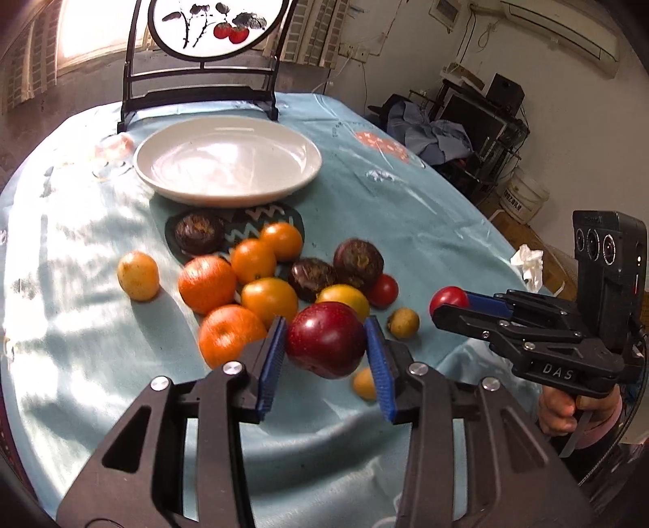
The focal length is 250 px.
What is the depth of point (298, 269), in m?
0.204
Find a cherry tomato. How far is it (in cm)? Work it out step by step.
Pixel: (384, 292)
Edges: (374, 284), (394, 300)
Span in pixels = sqrt((394 - 374)^2 + (300 - 284)^2) = 26 px
Physical span ≈ 2.3 cm
Distance from the camera = focal length * physical span / span in pixels = 250 * 2.3 / 26 = 22.1 cm
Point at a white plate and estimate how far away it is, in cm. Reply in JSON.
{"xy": [215, 162], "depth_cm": 30.4}
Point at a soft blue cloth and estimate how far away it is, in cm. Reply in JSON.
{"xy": [325, 462], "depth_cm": 12.0}
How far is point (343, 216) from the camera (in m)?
0.300
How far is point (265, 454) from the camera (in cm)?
10.7
